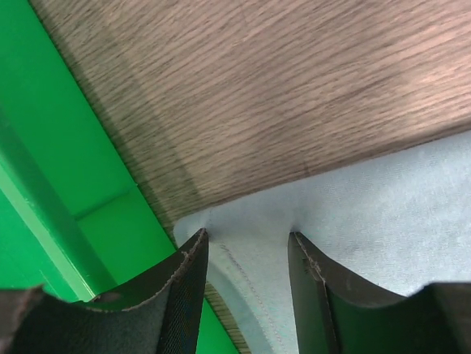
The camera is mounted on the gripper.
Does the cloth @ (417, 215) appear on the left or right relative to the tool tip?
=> Right.
